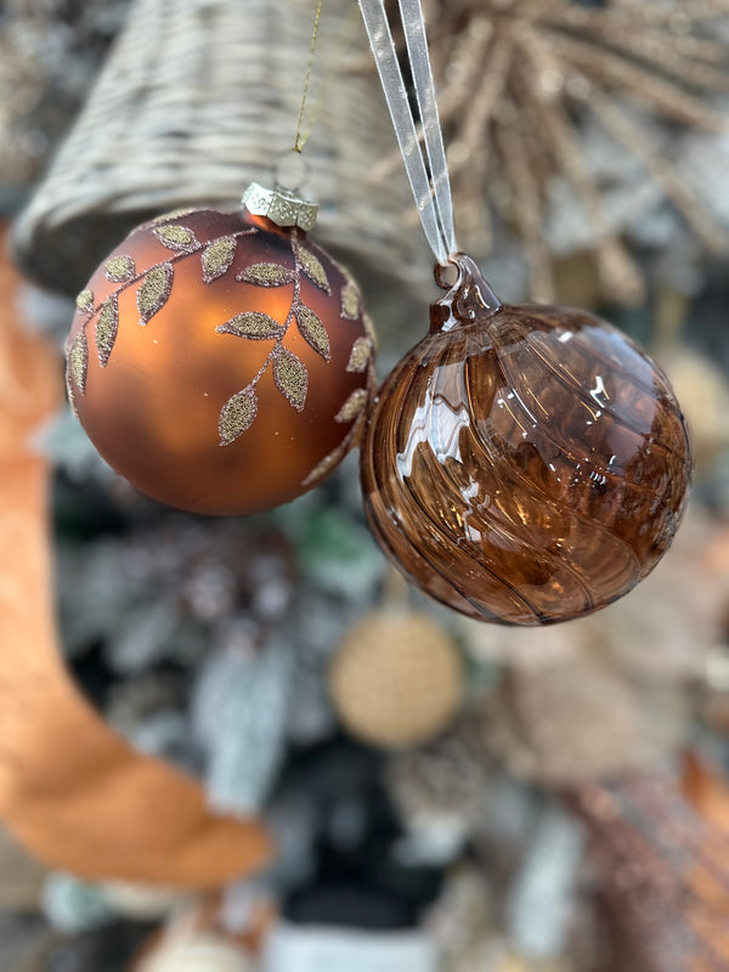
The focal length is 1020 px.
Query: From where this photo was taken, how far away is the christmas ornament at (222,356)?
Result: 25.4 cm
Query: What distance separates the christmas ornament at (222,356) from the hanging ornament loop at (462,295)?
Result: 6.4 cm
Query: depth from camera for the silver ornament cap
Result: 26.8 cm
